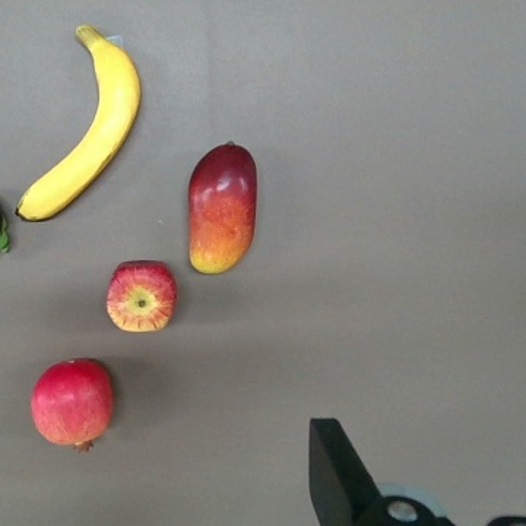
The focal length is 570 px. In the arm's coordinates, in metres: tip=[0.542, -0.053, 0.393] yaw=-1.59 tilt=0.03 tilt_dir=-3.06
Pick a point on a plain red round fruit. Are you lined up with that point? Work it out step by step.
Plain red round fruit: at (70, 396)
Spot straight below the gripper: (170, 234)
Error right in the image: about -0.092 m
Error up in the image: about -0.138 m
Image right, in the arm's axes = (cos(yaw), sin(yaw)) = (cos(-1.59), sin(-1.59)) = (-0.019, -1.000)
Image up, in the arm's axes = (-sin(yaw), cos(yaw)) = (1.000, -0.019)
Move = error right * image right + error up * image up = -0.092 * (-0.019, -1.000) + (-0.138) * (1.000, -0.019) = (-0.136, 0.095) m
Goal = tip + move = (0.542, -0.053) + (-0.136, 0.095) = (0.406, 0.042) m
Length of the move = sqrt((-0.136)^2 + 0.095^2) = 0.166 m
Lined up (within 0.02 m)? 0.166 >= 0.02, so no
